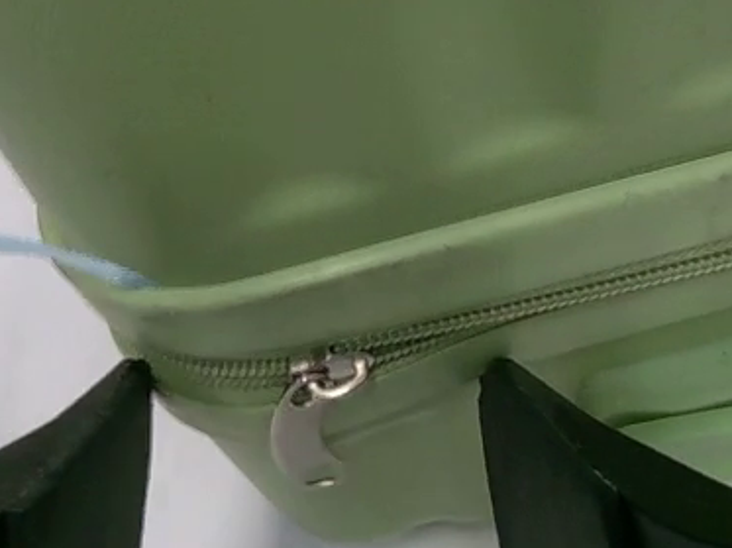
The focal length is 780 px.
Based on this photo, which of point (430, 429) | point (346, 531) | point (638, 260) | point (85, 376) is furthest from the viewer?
point (85, 376)

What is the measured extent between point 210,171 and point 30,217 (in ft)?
0.94

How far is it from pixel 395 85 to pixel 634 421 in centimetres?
10.8

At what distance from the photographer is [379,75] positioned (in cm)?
9.1

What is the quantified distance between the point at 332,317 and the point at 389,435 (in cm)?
4.6

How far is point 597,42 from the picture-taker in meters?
0.09

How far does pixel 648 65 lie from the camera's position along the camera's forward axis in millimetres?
97

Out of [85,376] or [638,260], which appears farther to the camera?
[85,376]

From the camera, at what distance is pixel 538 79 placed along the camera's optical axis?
0.315 feet

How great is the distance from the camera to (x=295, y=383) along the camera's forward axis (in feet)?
0.42

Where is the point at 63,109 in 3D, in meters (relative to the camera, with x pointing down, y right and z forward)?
(-0.019, -0.036, 0.087)

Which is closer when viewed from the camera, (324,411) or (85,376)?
(324,411)

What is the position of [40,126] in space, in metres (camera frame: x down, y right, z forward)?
(-0.018, -0.040, 0.090)

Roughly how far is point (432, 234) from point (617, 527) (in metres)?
0.05

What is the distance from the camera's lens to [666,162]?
0.360ft

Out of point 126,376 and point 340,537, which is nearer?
point 126,376

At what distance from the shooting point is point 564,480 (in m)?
0.10

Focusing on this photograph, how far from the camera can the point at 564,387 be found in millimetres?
157

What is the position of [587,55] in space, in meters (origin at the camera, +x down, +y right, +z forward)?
(-0.027, 0.027, 0.095)

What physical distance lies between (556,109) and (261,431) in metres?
0.08

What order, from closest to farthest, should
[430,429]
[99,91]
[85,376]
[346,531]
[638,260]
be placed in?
[99,91]
[638,260]
[430,429]
[346,531]
[85,376]

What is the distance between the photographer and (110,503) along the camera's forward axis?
0.11 metres
